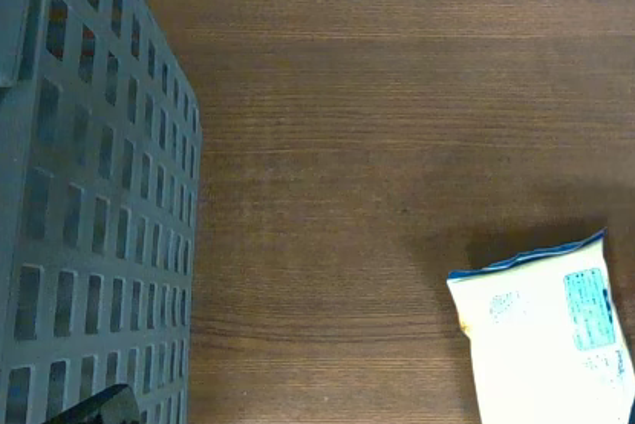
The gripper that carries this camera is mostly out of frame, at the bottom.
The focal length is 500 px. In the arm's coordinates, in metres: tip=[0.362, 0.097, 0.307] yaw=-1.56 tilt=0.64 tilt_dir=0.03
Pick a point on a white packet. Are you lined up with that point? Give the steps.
White packet: at (537, 319)
Spot straight below the gripper: (394, 346)
Error right in the picture ≈ 0.110 m
Error up in the picture ≈ 0.023 m
Picture right, in the arm's axes = (cos(yaw), sin(yaw)) = (cos(-1.56), sin(-1.56)) = (0.011, -1.000)
Picture up, in the arm's axes = (-sin(yaw), cos(yaw)) = (1.000, 0.011)
Move = error right × picture right + error up × picture up = 0.110 × (0.011, -1.000) + 0.023 × (1.000, 0.011) = (0.024, -0.110) m
Goal = tip + move = (0.362, 0.097) + (0.024, -0.110) = (0.386, -0.013) m
Distance to move = √(0.024² + (-0.110)²) = 0.113 m
Lined up (within 0.02 m)? 0.113 ≥ 0.02, so no
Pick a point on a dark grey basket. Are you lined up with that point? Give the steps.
Dark grey basket: at (69, 319)
Spot straight below the gripper: (394, 346)
Error right in the picture ≈ -0.141 m
Error up in the picture ≈ 0.018 m
Picture right, in the arm's axes = (cos(yaw), sin(yaw)) = (cos(-1.56), sin(-1.56)) = (0.011, -1.000)
Picture up, in the arm's axes = (-sin(yaw), cos(yaw)) = (1.000, 0.011)
Move = error right × picture right + error up × picture up = -0.141 × (0.011, -1.000) + 0.018 × (1.000, 0.011) = (0.016, 0.141) m
Goal = tip + move = (0.362, 0.097) + (0.016, 0.141) = (0.378, 0.238) m
Distance to move = √(0.016² + 0.141²) = 0.142 m
Lined up (within 0.02 m)? 0.142 ≥ 0.02, so no
